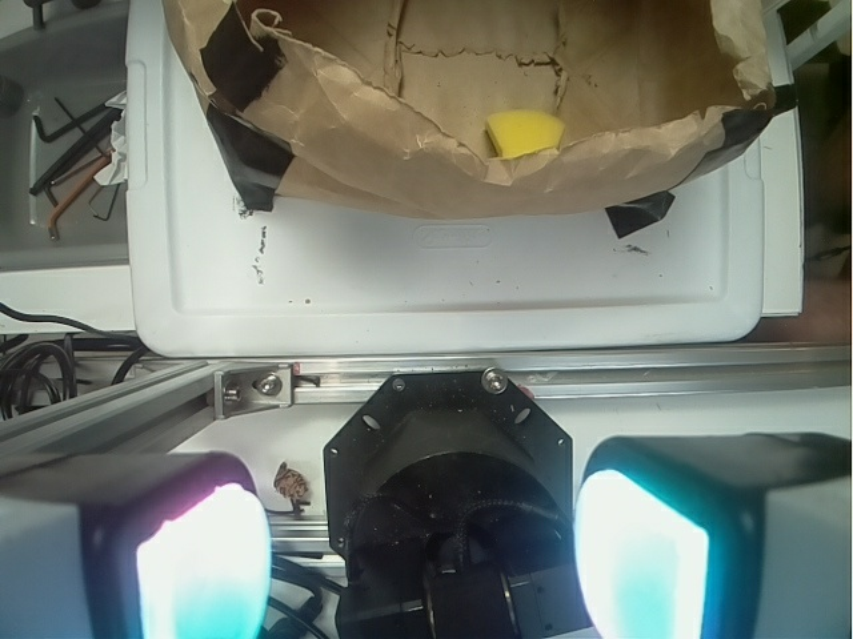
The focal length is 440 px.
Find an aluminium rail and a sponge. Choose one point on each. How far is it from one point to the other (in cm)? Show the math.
Aluminium rail: pixel (627, 377), depth: about 28.6 cm
Sponge: pixel (523, 131), depth: about 24.8 cm
Difference in the image plane: about 16.6 cm
Depth difference = 28.6 - 24.8 = 3.8 cm
Straight-line distance = sqrt(difference in the image plane^2 + depth difference^2) = sqrt(16.6^2 + 3.8^2) = 17.0 cm
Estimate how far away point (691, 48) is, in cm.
24.0
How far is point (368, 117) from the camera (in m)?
0.152
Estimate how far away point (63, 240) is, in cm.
35.5
